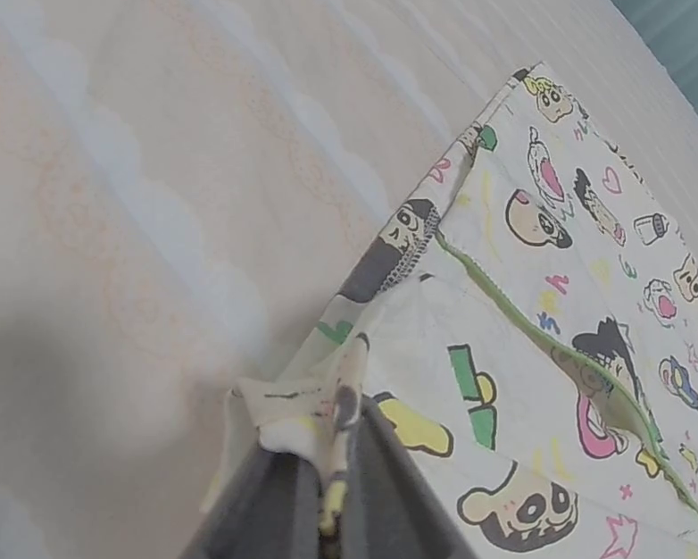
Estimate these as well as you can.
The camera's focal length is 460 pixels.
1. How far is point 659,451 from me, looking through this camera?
Somewhere near 20.1 centimeters.
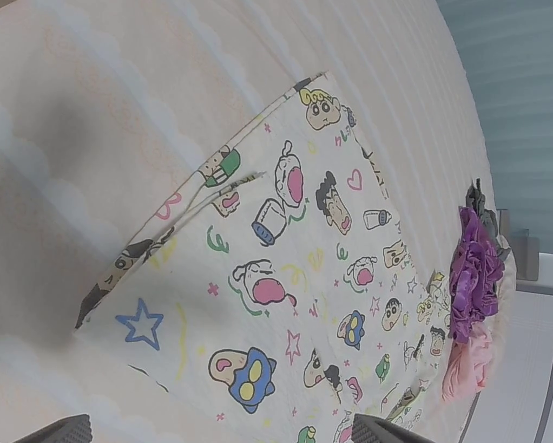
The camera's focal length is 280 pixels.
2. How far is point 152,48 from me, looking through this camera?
Somewhere near 16.3 centimeters.
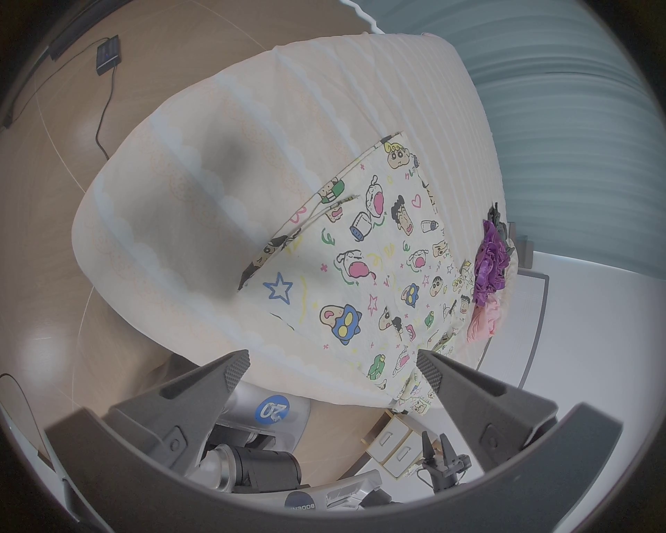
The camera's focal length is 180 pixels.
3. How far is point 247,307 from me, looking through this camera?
Somewhere near 14.9 centimeters.
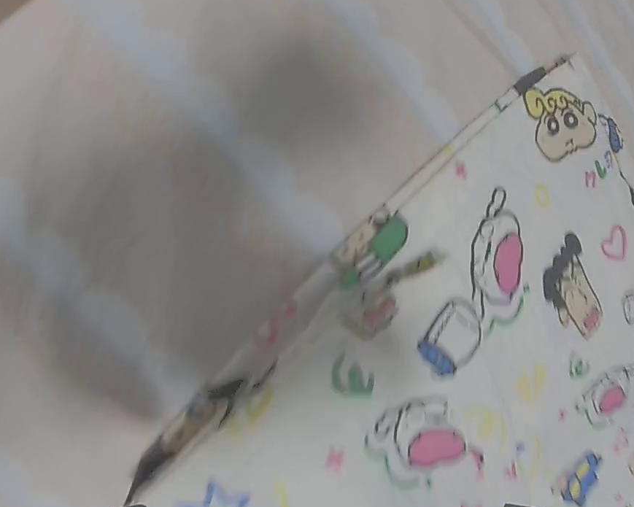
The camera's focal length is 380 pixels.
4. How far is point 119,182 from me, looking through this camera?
Somewhere near 12.4 centimeters.
